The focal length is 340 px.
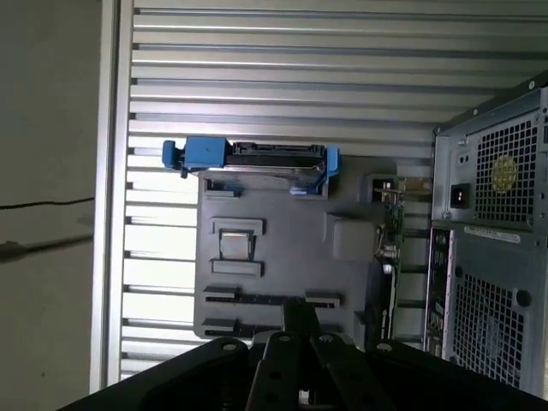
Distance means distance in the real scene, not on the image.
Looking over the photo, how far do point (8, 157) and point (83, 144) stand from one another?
0.969 ft

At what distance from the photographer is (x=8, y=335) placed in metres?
1.230

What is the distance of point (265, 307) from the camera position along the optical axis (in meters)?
0.373

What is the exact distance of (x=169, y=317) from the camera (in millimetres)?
387

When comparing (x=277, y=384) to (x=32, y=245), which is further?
(x=32, y=245)

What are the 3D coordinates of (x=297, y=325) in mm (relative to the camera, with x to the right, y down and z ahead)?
(9, 45, 131)

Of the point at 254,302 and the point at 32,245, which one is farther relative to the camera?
the point at 32,245

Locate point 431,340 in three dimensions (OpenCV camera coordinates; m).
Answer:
(0.162, 0.136, 0.348)

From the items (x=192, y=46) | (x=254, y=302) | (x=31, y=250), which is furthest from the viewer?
(x=31, y=250)

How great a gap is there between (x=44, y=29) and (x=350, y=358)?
1.570m

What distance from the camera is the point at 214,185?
34.6cm

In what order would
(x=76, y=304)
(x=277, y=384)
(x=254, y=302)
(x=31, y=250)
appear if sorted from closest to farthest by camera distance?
(x=277, y=384) < (x=254, y=302) < (x=31, y=250) < (x=76, y=304)

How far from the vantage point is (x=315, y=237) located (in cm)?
37.1

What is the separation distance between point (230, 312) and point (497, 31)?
423 millimetres

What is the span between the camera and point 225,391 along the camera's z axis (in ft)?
0.336

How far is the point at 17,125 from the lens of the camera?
1.224m

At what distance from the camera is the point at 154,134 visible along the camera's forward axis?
38.6 cm

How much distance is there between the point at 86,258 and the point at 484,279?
4.138ft

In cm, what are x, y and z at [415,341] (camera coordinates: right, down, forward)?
(15.8, 14.8, 37.6)

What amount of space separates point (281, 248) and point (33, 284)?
124.5cm

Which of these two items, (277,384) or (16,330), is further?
(16,330)

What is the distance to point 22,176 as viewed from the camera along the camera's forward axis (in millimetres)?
1222

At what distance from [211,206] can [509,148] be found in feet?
0.921
